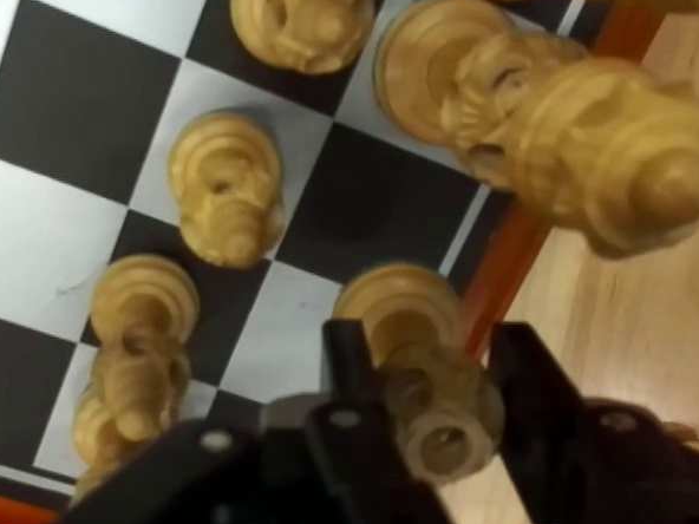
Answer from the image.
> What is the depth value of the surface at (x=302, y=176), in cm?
Depth: 22.6 centimetres.
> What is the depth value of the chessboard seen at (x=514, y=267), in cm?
Depth: 24.9 centimetres.
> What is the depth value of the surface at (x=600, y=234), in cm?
Depth: 12.9 centimetres.
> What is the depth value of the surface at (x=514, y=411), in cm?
Depth: 15.7 centimetres.
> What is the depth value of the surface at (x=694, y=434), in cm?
Depth: 29.8 centimetres.
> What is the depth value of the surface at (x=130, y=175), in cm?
Depth: 21.7 centimetres.
